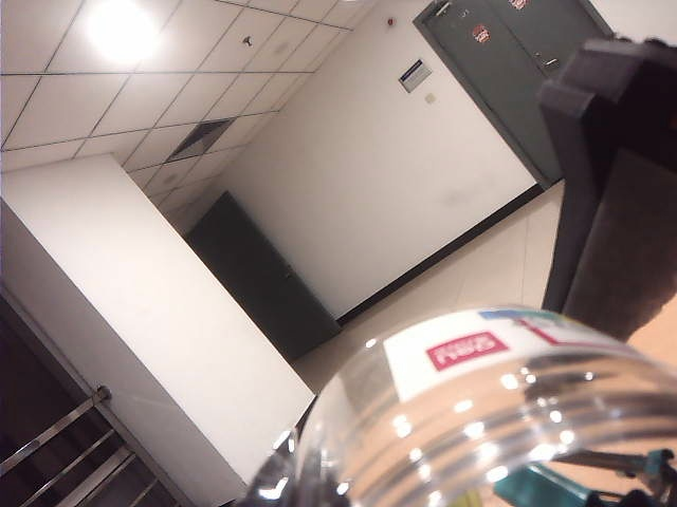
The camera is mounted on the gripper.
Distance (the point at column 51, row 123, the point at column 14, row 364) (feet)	5
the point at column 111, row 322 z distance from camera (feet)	10
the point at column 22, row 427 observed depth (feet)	9
